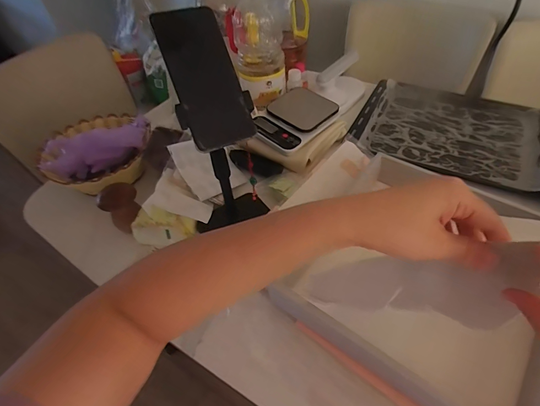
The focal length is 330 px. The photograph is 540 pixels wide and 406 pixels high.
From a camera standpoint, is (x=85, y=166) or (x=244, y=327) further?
(x=85, y=166)

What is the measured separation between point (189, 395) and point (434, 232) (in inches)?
41.32

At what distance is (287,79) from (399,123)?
0.899ft

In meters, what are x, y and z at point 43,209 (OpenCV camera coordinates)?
(-0.442, 0.014, 0.663)

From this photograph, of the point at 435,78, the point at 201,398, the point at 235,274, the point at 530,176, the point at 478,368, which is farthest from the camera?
the point at 435,78

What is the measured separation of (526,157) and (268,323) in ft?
1.95

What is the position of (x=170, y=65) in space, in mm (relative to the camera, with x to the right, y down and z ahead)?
(-109, -151, 371)

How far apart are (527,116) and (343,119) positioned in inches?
16.44

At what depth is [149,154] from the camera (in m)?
0.65

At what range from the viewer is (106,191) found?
1.828 ft

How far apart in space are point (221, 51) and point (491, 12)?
1054 millimetres

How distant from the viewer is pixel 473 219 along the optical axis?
0.24 metres

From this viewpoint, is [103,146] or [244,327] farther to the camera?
[103,146]

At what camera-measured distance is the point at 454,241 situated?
24.2 cm

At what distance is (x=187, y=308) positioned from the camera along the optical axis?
29.0 centimetres

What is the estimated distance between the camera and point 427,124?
73.6 cm

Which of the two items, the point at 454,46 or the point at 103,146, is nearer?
the point at 103,146

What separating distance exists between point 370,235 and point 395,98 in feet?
2.21

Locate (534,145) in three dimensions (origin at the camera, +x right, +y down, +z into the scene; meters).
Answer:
(0.540, -0.118, 0.651)

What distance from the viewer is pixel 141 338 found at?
0.28 metres

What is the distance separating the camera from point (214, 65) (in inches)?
15.35

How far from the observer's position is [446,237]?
0.791 feet

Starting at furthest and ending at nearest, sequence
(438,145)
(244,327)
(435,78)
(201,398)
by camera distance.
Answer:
(435,78) → (201,398) → (438,145) → (244,327)
